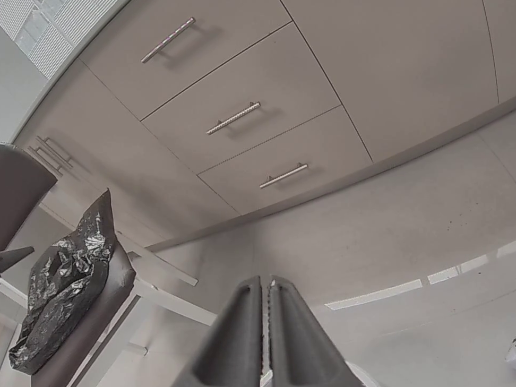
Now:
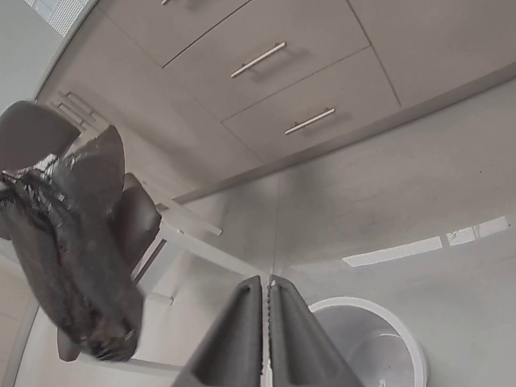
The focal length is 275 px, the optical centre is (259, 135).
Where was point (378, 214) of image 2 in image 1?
[352, 265]
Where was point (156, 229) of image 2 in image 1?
[131, 286]
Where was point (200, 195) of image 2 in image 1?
[175, 244]
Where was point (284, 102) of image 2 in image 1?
[258, 157]
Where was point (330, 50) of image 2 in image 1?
[303, 109]
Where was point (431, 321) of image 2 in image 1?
[406, 369]
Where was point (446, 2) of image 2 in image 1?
[413, 63]
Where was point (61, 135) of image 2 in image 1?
[38, 182]
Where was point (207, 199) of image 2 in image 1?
[182, 248]
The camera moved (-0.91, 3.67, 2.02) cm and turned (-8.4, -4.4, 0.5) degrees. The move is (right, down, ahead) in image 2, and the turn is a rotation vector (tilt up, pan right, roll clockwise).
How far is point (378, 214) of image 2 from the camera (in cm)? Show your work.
In image 1: (352, 265)
Lens distortion: too large to triangulate
Estimated depth ≈ 66.2 cm
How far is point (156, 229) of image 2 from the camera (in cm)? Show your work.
In image 1: (131, 286)
Lens distortion: too large to triangulate
Estimated depth ≈ 45.6 cm
